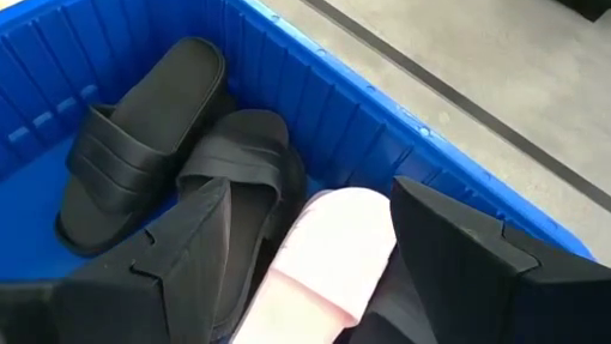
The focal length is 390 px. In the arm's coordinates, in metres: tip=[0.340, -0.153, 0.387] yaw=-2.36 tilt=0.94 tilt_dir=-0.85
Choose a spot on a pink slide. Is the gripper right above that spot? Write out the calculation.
Pink slide: at (320, 254)
Going straight down, the gripper lands at: (268, 322)
Error right in the image ≈ 0.047 m
Error up in the image ≈ 0.057 m
Image right, in the arm's axes = (cos(yaw), sin(yaw)) = (cos(-2.36), sin(-2.36)) = (-0.710, -0.704)
Image up, in the arm's axes = (-sin(yaw), cos(yaw)) = (0.704, -0.710)
Move = error right × image right + error up × image up = 0.047 × (-0.710, -0.704) + 0.057 × (0.704, -0.710) = (0.007, -0.074) m
Target = tip + move = (0.340, -0.153) + (0.007, -0.074) = (0.347, -0.227) m
Distance to move = √(0.007² + (-0.074)²) = 0.074 m
Lined up (within 0.02 m)? 0.074 ≥ 0.02, so no
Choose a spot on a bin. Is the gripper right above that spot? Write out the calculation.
Bin: at (297, 38)
Going straight down, the gripper lands at: (268, 322)
Error right in the image ≈ 0.019 m
Error up in the image ≈ 0.250 m
Image right, in the arm's axes = (cos(yaw), sin(yaw)) = (cos(-2.36), sin(-2.36)) = (-0.710, -0.704)
Image up, in the arm's axes = (-sin(yaw), cos(yaw)) = (0.704, -0.710)
Move = error right × image right + error up × image up = 0.019 × (-0.710, -0.704) + 0.250 × (0.704, -0.710) = (0.163, -0.191) m
Target = tip + move = (0.340, -0.153) + (0.163, -0.191) = (0.503, -0.344) m
Distance to move = √(0.163² + (-0.191)²) = 0.251 m
Lined up (within 0.02 m)? 0.251 ≥ 0.02, so no
